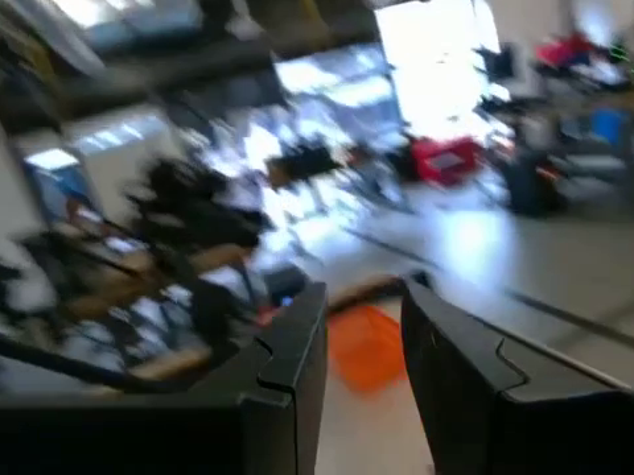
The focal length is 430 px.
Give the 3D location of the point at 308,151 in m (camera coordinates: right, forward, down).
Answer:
(-0.071, 3.789, -0.757)

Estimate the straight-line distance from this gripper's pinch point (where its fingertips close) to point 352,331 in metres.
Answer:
0.660

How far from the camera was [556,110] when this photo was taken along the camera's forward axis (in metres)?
3.313

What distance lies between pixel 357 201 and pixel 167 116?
72.08 inches

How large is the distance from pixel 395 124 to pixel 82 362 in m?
3.667

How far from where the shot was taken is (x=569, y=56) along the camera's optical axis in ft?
10.559

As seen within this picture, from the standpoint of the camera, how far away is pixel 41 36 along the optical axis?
3132 millimetres

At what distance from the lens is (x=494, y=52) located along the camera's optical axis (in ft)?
11.770

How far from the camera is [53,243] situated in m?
2.338

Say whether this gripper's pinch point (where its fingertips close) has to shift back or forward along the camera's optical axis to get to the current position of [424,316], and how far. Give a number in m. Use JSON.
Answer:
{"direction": "back", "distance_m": 0.022}

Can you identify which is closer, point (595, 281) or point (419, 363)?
point (419, 363)

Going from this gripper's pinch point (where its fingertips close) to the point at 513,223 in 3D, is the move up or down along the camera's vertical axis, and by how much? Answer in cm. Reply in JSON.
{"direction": "up", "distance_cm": 13.1}

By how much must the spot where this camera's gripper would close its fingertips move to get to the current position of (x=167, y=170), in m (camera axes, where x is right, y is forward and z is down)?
(-0.230, 0.522, -0.115)

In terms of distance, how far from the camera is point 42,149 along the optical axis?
10.663 ft

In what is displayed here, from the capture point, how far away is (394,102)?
3962mm

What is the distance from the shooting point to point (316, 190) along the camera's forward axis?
4.044m

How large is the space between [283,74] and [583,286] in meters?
2.905

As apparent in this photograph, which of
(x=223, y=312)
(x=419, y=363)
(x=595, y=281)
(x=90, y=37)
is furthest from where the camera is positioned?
(x=90, y=37)

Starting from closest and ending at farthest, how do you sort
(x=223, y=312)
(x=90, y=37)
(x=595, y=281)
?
(x=223, y=312)
(x=595, y=281)
(x=90, y=37)

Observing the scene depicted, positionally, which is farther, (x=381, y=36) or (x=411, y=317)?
(x=381, y=36)

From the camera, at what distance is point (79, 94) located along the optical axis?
338.7cm

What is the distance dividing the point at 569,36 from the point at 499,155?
1.049 metres

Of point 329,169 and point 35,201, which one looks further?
point 329,169

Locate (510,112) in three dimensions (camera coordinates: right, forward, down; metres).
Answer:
(1.623, 3.538, -1.046)

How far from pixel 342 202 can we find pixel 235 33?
1.749 m

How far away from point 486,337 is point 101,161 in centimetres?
367.7

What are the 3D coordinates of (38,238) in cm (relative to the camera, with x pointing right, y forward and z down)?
(-152.5, 241.8, 0.4)
